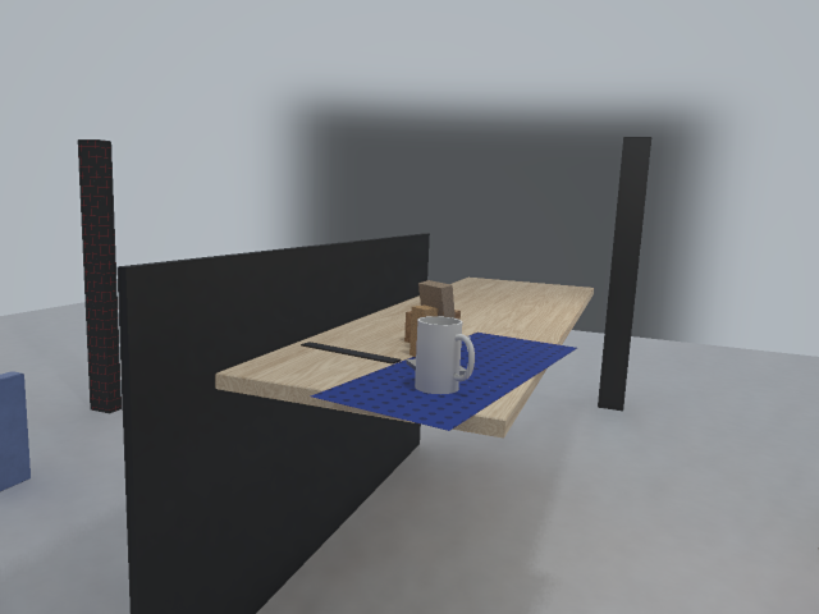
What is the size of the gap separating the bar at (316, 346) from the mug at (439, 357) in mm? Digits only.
123
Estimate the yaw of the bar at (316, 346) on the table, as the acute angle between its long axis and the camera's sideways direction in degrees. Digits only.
31
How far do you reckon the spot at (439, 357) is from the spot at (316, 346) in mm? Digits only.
371
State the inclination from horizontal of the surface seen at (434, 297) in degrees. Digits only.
80
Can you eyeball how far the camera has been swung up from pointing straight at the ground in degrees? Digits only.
80
